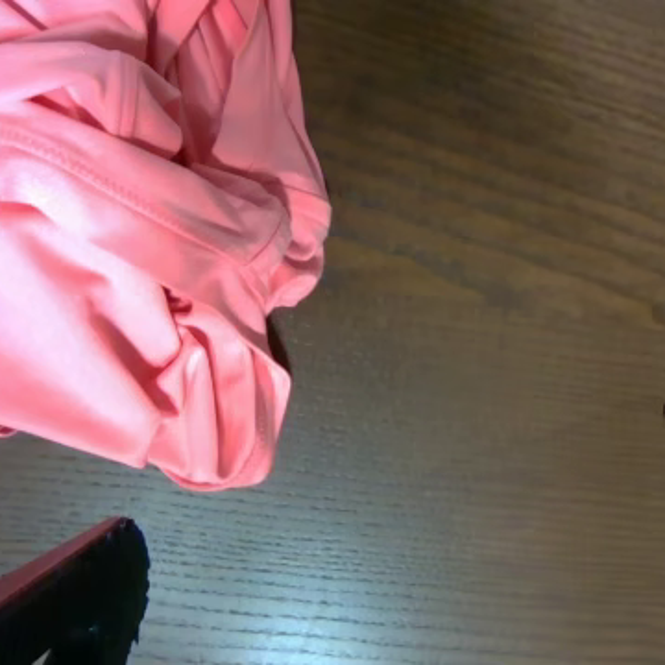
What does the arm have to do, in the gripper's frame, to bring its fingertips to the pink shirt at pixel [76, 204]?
left: 10.0 centimetres, then up: 2.9 centimetres, then forward: 10.2 centimetres
